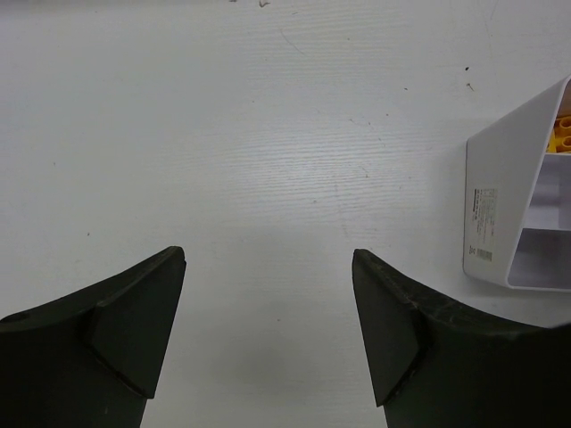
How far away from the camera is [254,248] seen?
35.7 centimetres

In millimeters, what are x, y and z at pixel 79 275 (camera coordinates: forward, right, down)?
(365, -209, 61)

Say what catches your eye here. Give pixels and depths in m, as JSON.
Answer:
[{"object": "containers", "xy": [504, 192], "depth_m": 0.279}]

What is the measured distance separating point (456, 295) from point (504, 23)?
0.285m

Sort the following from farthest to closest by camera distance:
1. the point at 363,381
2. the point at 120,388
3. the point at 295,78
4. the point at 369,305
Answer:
the point at 295,78 → the point at 363,381 → the point at 369,305 → the point at 120,388

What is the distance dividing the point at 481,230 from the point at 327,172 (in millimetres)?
151

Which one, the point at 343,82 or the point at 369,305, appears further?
the point at 343,82

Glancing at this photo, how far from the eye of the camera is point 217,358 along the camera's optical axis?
352mm

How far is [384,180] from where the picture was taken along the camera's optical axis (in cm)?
35.6

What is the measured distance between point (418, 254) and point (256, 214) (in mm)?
168

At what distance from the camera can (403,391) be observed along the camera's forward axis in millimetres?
87

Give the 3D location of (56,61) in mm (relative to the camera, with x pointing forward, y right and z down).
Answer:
(381, -244, -172)

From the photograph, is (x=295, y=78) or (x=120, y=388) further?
(x=295, y=78)

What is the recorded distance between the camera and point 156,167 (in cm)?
36.8

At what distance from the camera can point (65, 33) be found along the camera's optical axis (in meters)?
0.382

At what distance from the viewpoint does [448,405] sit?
0.225 feet

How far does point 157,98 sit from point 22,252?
0.219m

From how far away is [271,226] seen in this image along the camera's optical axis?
35.8 centimetres
